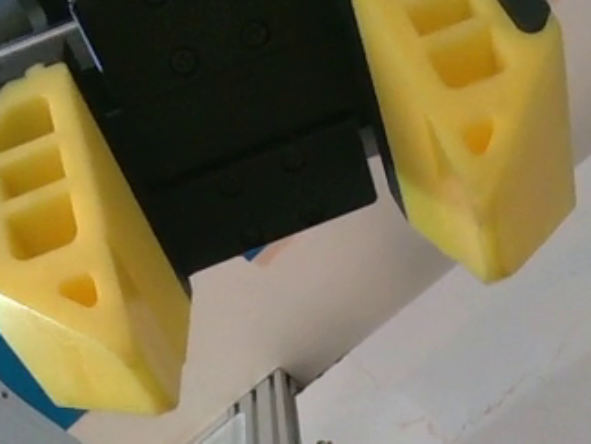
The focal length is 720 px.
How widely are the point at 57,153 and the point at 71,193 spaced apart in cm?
1.1

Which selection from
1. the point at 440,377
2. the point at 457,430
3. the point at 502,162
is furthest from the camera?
the point at 440,377

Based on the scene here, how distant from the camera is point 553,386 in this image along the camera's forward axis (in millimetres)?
521

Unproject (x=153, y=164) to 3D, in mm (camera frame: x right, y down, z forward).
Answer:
(-31, -12, 162)

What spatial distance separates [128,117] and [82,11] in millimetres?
22

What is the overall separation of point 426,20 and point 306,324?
2.350ft

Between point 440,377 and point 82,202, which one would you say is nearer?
point 82,202

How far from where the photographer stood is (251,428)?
2.610ft

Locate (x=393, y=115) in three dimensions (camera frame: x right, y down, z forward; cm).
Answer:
(1.7, -1.8, 12.5)

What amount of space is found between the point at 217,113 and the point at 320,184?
29 mm

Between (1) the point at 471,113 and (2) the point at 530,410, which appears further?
(2) the point at 530,410

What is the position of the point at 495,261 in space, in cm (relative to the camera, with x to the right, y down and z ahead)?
(2.8, 0.5, 9.9)

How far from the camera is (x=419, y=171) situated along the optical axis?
0.391 feet

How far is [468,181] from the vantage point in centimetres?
9.6

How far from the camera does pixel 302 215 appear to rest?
0.571ft

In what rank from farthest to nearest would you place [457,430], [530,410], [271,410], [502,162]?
[271,410] → [457,430] → [530,410] → [502,162]

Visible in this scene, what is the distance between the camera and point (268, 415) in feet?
2.586

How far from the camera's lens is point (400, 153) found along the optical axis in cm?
12.9

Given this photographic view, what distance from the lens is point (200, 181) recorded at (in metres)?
0.165

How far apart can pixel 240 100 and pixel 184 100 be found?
0.012 m

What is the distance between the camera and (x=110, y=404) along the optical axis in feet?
0.336

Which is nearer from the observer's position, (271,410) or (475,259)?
(475,259)
